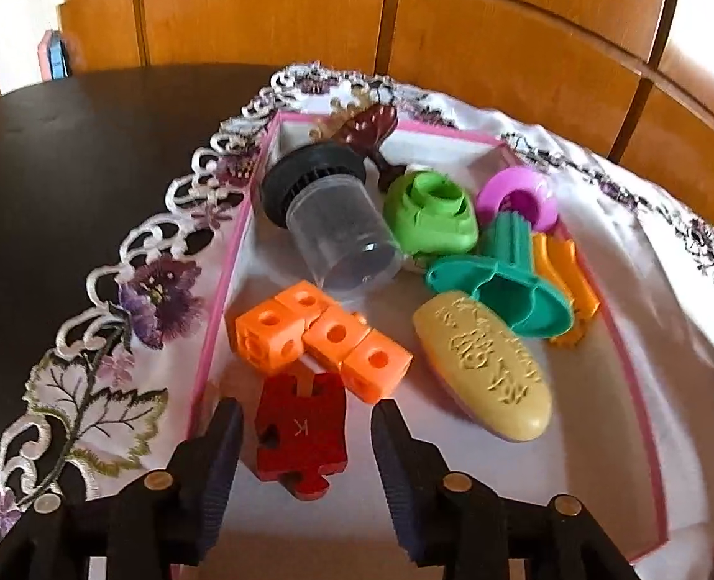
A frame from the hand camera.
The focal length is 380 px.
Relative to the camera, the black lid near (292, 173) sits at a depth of 172mm.
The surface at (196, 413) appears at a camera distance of 114mm.
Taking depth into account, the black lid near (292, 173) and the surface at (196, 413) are 114mm apart.
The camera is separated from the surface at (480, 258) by 171mm.
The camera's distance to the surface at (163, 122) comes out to 315mm.
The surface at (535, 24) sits 377mm from the camera.
